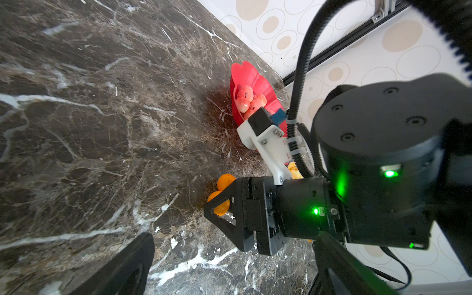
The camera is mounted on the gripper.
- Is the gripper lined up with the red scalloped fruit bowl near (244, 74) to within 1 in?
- no
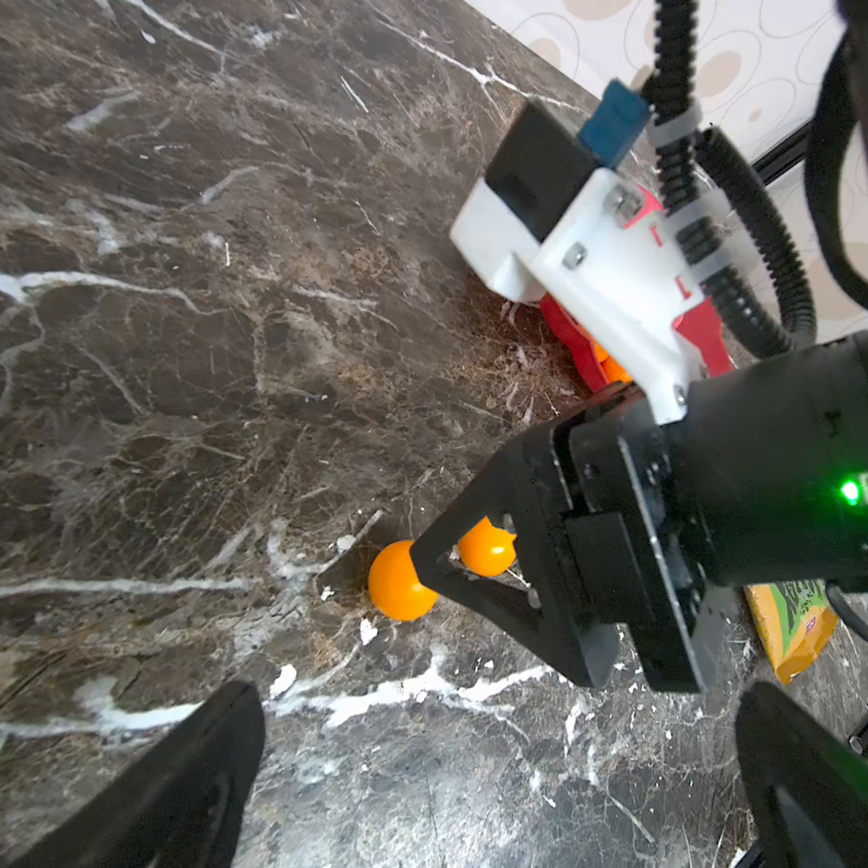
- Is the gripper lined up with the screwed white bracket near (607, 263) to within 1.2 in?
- no
